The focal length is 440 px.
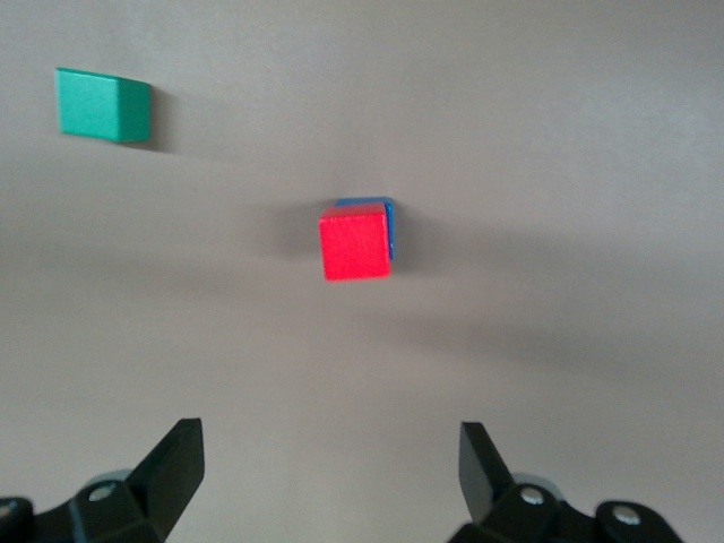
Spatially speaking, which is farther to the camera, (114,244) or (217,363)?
(217,363)

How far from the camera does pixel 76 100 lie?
337 millimetres

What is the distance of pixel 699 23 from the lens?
35.4cm

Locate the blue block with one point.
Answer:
(389, 214)

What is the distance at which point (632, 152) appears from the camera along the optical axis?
384mm

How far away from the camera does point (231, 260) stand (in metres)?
0.426

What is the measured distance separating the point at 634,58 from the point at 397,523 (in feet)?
1.743

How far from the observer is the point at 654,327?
0.431 m

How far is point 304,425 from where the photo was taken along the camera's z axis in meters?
0.477

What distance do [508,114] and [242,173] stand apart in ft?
0.796

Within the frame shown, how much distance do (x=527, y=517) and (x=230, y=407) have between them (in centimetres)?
42.9

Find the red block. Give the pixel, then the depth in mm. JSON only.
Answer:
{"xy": [355, 242], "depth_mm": 318}

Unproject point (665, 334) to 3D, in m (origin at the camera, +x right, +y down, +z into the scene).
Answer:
(0.300, 0.061, 0.432)

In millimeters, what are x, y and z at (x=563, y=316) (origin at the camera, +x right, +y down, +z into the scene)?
(197, 42, 431)

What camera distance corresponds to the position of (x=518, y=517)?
0.320 feet

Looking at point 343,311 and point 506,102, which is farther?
point 343,311

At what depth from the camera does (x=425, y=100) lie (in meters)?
0.378

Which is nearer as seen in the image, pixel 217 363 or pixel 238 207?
pixel 238 207

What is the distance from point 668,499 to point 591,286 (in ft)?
0.917
